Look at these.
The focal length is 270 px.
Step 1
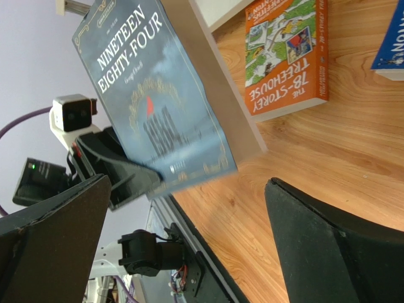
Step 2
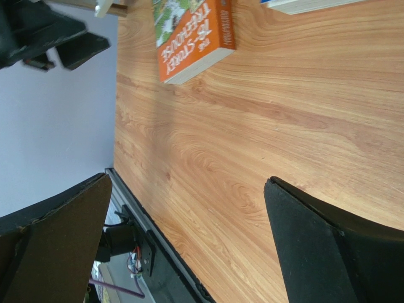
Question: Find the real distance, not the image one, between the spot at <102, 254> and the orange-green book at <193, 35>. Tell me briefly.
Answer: I'd say 0.458m.

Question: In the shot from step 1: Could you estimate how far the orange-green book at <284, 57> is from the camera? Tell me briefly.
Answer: It's about 0.391m away.

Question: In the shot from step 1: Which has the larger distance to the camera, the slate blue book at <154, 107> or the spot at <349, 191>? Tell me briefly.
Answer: The spot at <349, 191> is more distant.

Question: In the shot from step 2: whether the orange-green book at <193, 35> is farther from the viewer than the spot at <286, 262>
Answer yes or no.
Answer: yes

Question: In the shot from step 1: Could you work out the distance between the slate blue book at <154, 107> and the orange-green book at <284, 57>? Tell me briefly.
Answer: ~0.231m

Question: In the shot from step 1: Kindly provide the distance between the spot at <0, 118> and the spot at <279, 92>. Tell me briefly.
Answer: Around 0.696m, point to point.

